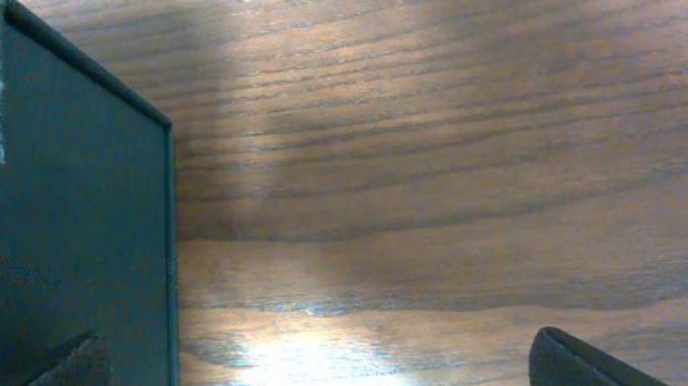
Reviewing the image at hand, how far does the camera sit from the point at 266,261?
0.155m

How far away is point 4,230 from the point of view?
0.080m

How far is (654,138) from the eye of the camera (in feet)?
0.512

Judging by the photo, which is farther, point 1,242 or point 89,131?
point 89,131

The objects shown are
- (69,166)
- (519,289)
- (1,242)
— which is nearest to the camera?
(1,242)

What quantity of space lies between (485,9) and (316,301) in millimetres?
125

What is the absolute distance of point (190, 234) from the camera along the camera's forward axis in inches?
6.23

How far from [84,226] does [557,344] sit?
0.364 feet

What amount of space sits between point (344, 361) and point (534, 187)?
9.0 centimetres

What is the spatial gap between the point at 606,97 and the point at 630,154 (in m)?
0.022

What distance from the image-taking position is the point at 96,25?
0.176 m

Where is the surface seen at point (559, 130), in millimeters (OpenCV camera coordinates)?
(76, -22, 158)

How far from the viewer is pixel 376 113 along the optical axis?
0.534 feet

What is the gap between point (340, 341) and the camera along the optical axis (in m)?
0.149

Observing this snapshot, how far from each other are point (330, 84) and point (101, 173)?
0.088m

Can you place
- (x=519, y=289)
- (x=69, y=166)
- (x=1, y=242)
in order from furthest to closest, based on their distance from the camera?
(x=519, y=289), (x=69, y=166), (x=1, y=242)

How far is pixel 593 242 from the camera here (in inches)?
5.94

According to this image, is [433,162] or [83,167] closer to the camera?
[83,167]

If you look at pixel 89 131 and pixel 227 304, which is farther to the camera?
pixel 227 304

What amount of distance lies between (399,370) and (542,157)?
9.0 centimetres

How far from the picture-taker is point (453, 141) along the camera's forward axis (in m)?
0.159

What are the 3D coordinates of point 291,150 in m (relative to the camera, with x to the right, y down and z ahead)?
(-0.020, -0.016, 0.162)

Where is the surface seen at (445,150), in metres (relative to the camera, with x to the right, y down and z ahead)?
(0.036, -0.015, 0.159)
